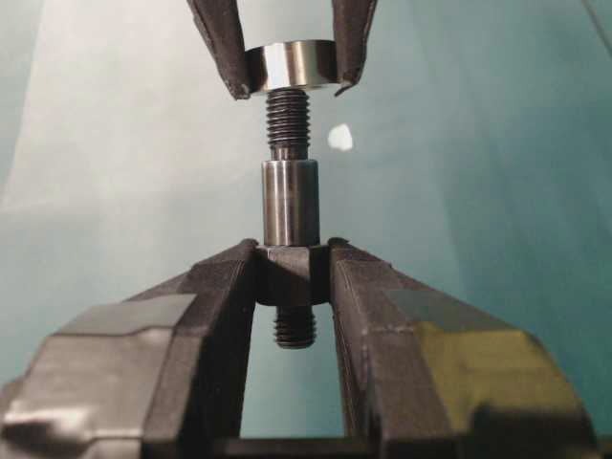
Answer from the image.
Q: depth check: the spot at pixel (271, 229) beyond the spot at pixel (215, 145)?
A: No
Q: Determine the distance from the spot at pixel (271, 229) to the spot at pixel (520, 222). Give it in meters. Digits only.
A: 0.16
Q: What's the camera depth reading for the shaft at (290, 201)? Give it in meters. Digits only.
A: 0.16
Q: what is distance of the spot at pixel (520, 222) to the camera
Give it in meters. Digits only.
A: 0.28
Q: When you look at this photo, can you tell me which of the two, the spot at pixel (350, 30) or the spot at pixel (409, 214), is positioned farther away from the camera that took it?
A: spot at pixel (409, 214)
Q: What is the distance between the camera and the spot at pixel (315, 349)? Give it in meters. Digits only.
A: 0.26
